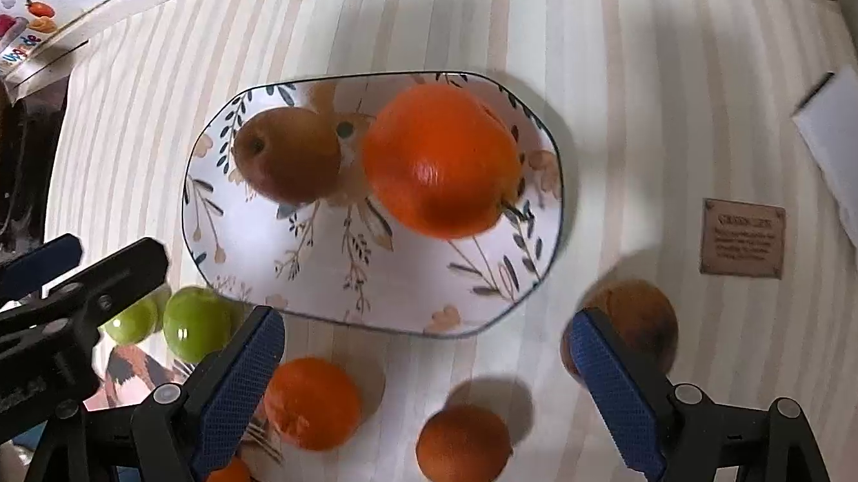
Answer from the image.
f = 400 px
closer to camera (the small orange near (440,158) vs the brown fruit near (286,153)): the small orange
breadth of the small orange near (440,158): 0.078 m
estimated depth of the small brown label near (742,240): 0.203 m
